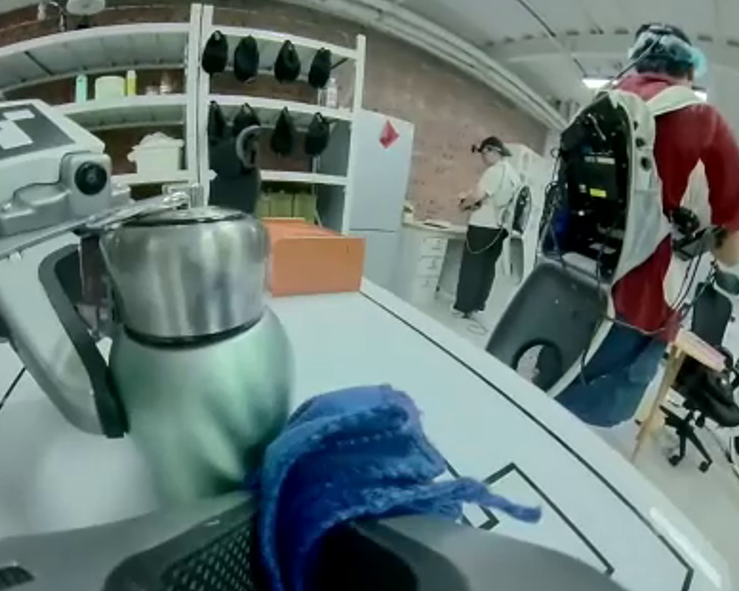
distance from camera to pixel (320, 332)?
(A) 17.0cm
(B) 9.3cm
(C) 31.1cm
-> C
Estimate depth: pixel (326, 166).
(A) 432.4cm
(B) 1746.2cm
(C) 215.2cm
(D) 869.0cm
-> C
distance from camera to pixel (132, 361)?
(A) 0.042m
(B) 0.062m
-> B
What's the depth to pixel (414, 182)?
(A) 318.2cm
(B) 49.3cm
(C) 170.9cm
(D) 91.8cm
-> A
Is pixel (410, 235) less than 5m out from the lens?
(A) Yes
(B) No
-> A
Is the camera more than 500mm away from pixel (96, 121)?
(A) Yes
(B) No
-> A
